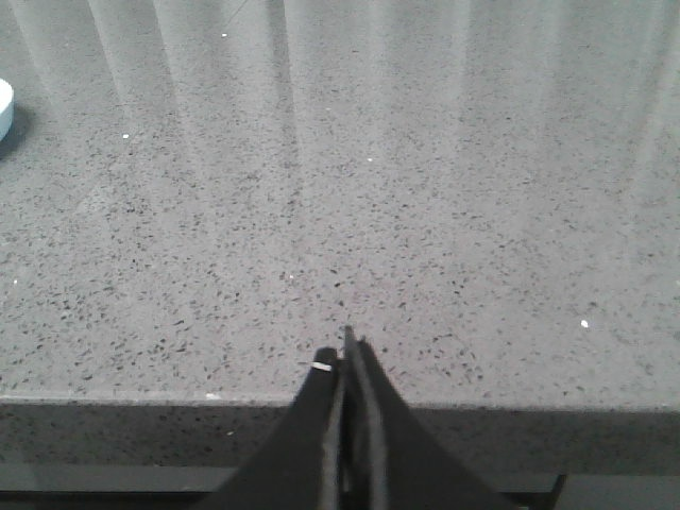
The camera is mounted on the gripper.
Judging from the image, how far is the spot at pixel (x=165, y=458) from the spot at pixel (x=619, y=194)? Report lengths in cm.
23.2
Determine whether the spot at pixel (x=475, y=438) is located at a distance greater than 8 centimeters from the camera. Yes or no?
yes
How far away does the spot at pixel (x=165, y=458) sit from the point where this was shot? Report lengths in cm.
18.2
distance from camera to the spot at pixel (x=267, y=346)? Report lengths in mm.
185
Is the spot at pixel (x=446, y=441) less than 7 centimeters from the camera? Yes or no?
no
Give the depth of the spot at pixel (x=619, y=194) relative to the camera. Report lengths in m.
0.257
